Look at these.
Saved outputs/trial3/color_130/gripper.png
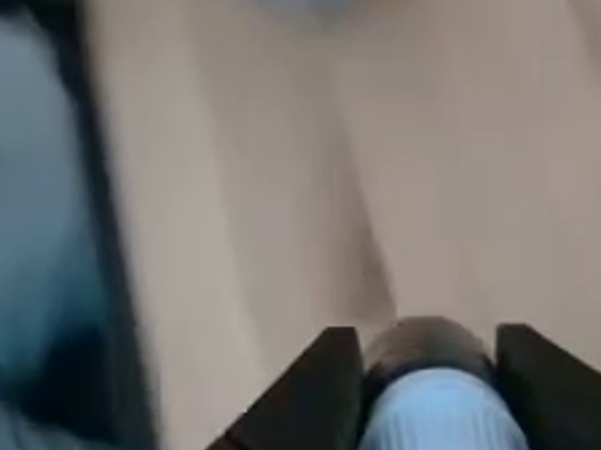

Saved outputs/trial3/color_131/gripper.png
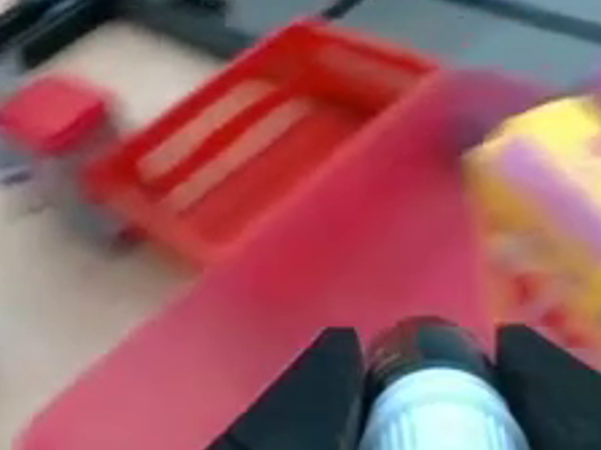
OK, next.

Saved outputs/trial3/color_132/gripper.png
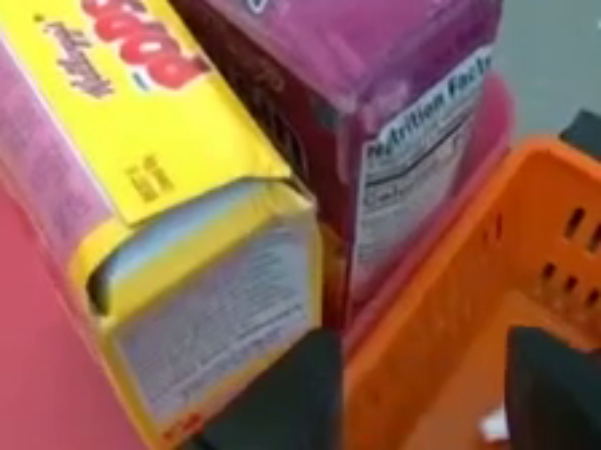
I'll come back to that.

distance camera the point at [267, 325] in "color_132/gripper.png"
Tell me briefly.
That's 6.4 inches.
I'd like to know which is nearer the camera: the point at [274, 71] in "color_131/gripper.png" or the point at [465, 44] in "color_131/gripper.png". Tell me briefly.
Should be the point at [274, 71] in "color_131/gripper.png".
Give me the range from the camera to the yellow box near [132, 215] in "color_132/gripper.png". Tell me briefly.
4.8 inches, roughly.
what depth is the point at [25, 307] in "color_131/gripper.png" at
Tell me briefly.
It's roughly 18.2 inches from the lens.
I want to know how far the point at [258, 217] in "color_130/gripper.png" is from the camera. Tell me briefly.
Depth: 9.8 inches.
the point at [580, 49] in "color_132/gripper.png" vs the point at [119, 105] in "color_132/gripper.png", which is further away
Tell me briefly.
The point at [580, 49] in "color_132/gripper.png" is the more distant one.
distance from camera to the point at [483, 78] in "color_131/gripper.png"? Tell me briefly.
Close to 15.2 inches.
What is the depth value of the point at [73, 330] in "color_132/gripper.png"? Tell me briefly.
About 10.0 inches from the camera.
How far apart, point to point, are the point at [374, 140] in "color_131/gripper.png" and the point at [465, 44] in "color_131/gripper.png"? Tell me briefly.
That's roughly 67.4 inches.
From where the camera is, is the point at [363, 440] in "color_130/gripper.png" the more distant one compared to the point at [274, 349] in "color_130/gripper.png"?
no
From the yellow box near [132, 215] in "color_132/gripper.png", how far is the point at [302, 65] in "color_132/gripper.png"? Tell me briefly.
roughly 1.6 inches
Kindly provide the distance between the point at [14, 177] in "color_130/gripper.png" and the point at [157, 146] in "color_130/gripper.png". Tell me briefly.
They're about 18.1 inches apart.
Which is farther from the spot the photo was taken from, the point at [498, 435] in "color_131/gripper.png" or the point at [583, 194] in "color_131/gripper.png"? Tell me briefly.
The point at [583, 194] in "color_131/gripper.png", by depth.
